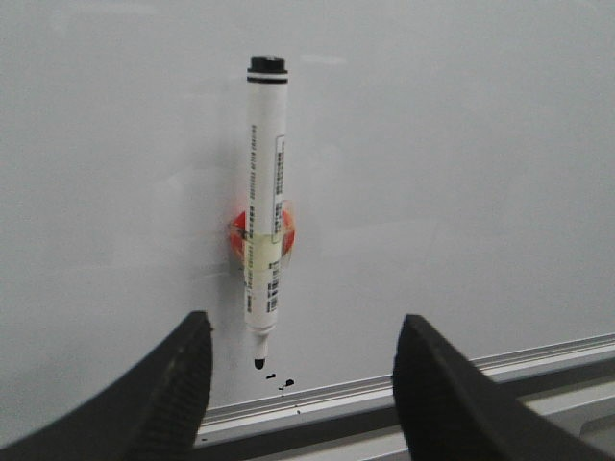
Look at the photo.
<question>After spinning the image a half circle, would the whiteboard at (449, 168) lie right or left of centre?</question>
<answer>left</answer>
<question>Suppose you stand behind the camera facing the same way. Which shoulder, left or right, is the whiteboard at (449, 168) closer to?</question>
<answer>right</answer>
